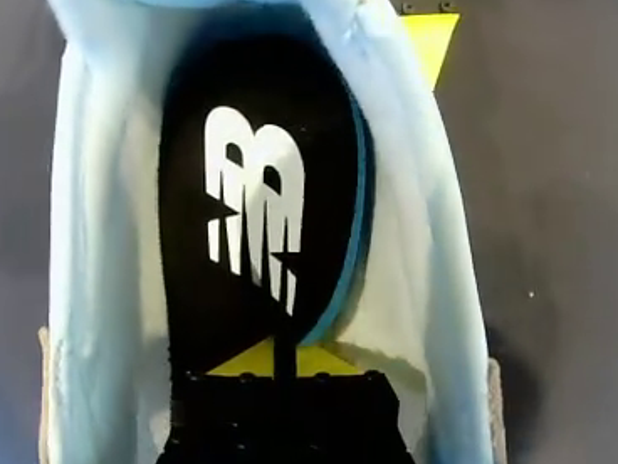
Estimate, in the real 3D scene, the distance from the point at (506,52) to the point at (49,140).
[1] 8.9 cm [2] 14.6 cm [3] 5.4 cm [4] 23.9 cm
4

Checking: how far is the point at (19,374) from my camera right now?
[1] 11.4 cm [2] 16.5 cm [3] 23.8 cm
2

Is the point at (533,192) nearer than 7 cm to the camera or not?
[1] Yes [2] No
2

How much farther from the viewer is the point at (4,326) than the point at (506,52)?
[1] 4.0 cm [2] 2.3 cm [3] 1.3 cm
1

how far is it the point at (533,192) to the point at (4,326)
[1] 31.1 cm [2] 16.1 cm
1

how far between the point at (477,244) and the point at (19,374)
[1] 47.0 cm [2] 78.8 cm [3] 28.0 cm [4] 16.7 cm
3

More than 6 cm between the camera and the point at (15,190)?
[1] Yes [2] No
1

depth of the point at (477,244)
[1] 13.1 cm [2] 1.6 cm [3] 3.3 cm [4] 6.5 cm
1

